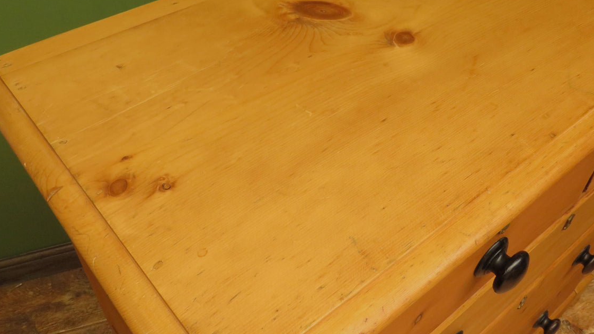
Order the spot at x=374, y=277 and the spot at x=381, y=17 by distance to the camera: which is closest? The spot at x=374, y=277
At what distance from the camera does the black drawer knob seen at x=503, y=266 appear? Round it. 74 cm
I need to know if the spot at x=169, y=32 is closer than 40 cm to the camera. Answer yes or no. No
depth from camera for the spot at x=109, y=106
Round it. 74 cm
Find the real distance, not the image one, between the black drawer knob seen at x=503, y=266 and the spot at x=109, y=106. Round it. 39 cm
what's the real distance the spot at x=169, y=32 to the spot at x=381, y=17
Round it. 22 cm
